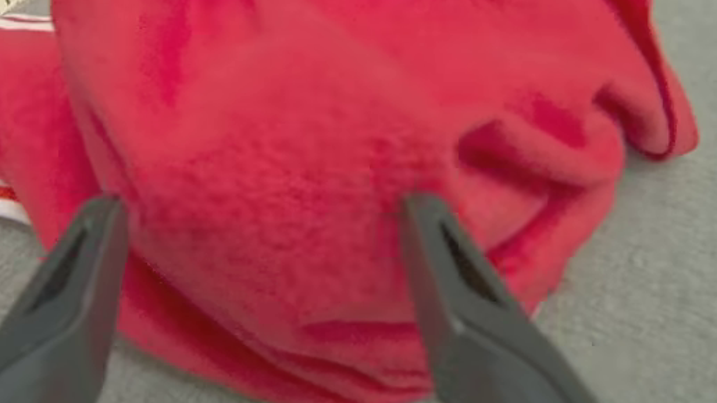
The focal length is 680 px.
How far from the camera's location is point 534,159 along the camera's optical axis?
131 mm

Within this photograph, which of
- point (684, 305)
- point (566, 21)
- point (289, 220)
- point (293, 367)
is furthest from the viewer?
point (684, 305)

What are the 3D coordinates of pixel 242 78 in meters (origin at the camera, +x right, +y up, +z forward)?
(-0.019, 0.020, 0.109)

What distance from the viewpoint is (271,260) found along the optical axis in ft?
0.345

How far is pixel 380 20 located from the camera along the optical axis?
0.139m

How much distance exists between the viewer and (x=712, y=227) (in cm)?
21.1

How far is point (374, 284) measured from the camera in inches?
4.37

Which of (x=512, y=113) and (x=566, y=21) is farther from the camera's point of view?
(x=566, y=21)

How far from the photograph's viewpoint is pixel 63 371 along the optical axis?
2.93 inches

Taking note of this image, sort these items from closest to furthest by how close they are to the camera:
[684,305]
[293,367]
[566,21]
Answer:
[293,367], [566,21], [684,305]

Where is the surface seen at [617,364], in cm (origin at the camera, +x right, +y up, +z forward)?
(6.2, -3.9, 17.3)

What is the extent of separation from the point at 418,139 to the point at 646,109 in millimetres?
96

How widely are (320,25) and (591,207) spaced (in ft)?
0.242

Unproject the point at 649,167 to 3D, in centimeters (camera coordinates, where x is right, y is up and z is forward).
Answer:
(9.0, 1.1, 22.2)

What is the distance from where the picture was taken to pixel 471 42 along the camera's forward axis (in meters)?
0.144

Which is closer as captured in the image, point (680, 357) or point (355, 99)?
point (355, 99)

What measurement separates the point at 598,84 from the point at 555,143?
26mm

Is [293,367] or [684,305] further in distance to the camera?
[684,305]

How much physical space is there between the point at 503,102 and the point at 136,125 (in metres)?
0.070

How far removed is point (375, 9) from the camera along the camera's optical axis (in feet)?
0.458

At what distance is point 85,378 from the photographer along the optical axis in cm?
8.0

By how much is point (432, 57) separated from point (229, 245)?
6.0cm
